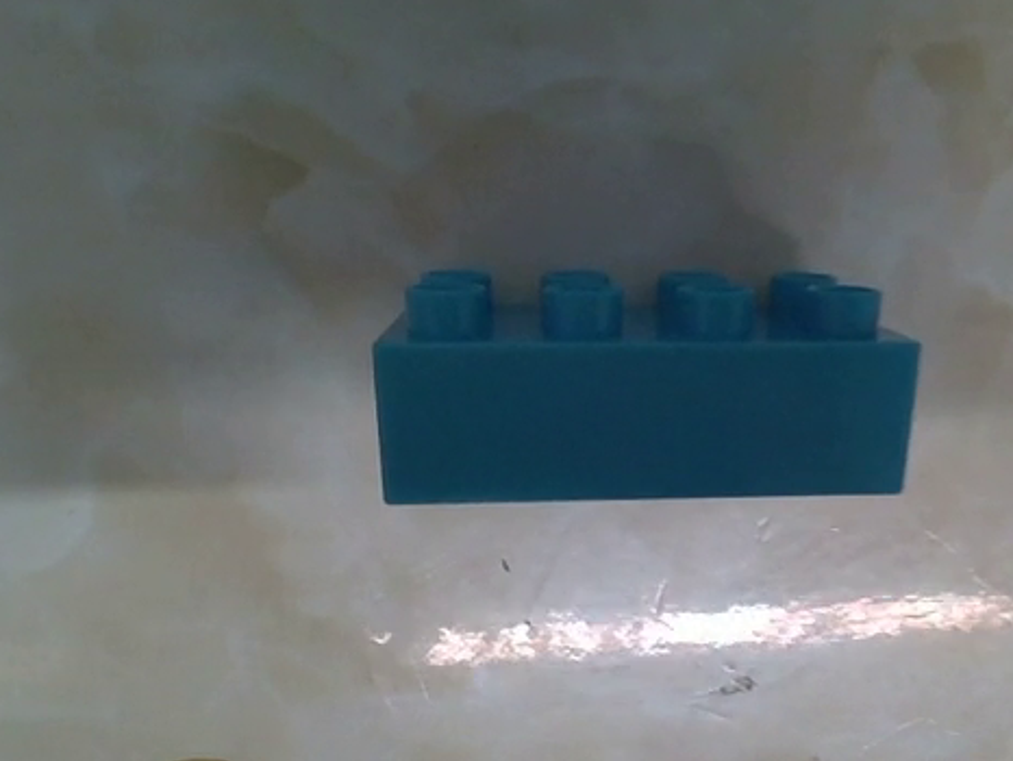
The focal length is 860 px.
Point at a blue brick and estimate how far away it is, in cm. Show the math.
Position in the image: (698, 394)
Edges: (377, 388), (916, 377)
Span in pixels = √((916 - 377)² + (388 - 377)²) = 539 px
Actual span ≈ 6.2 cm
Depth = focal length · actual span / span in pixels = 860 · 6.2 / 539 = 9.9 cm
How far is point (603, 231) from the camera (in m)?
0.122
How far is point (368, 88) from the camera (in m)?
0.112
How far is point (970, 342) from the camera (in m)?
0.133
